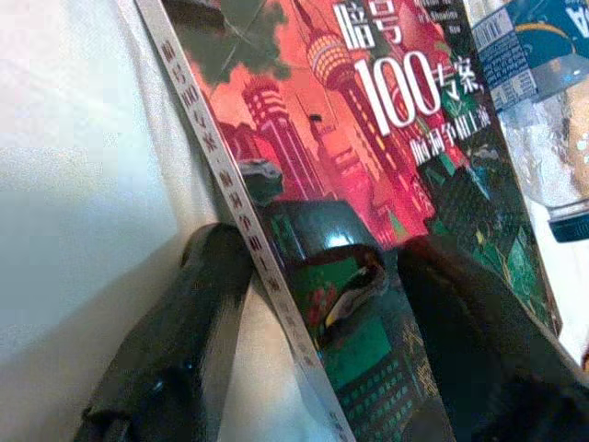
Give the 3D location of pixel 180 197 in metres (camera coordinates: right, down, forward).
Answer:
(-0.029, -0.006, 0.093)

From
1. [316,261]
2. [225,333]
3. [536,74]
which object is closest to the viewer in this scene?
[225,333]

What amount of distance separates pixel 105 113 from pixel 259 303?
6.1 centimetres

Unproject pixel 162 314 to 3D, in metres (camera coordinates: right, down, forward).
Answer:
(-0.024, 0.016, 0.067)

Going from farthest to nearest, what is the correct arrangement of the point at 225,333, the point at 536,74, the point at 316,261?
the point at 536,74 → the point at 316,261 → the point at 225,333

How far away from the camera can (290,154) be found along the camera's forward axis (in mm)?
98

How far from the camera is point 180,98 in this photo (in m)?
0.092

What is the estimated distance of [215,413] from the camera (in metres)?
0.070

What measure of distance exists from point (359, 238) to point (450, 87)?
0.296 feet

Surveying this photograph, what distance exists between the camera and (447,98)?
0.155m

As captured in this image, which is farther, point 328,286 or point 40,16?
point 328,286

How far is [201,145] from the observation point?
98 millimetres

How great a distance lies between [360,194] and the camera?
0.371ft

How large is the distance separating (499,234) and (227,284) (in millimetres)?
136

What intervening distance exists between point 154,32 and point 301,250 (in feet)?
0.208

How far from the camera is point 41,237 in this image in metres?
0.072

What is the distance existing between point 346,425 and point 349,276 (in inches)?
1.57

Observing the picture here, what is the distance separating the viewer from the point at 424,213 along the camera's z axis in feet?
0.436

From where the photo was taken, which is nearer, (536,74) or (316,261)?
(316,261)

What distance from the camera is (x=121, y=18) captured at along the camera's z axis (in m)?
0.087

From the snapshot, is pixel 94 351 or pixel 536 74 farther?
pixel 536 74

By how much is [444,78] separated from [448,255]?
0.335ft

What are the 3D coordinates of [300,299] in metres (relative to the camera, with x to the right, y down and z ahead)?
(0.001, 0.019, 0.095)
